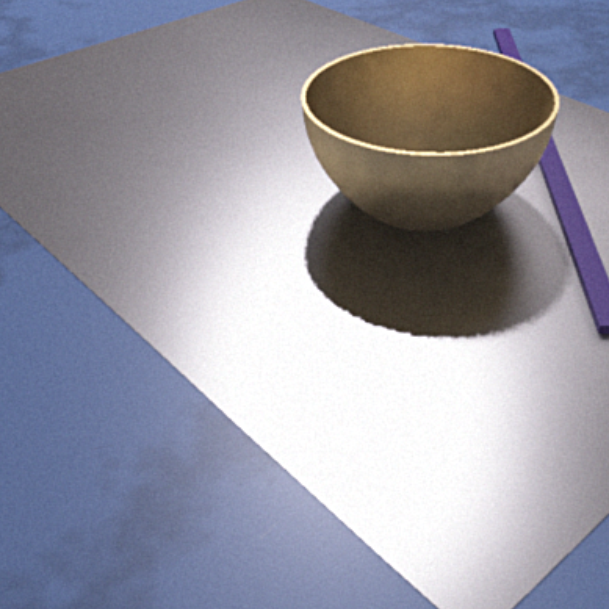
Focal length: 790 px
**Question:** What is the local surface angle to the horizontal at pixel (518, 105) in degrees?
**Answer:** Approx. 74°.

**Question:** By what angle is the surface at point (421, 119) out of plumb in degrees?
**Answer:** Approx. 34°.

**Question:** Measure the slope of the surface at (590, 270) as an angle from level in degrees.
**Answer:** Approx. 1°.

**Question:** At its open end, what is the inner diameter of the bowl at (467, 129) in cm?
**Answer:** Approx. 9 cm.

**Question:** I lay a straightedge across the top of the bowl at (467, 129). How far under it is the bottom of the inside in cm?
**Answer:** Approx. 4 cm.

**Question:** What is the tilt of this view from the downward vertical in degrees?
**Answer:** Approx. 51°.

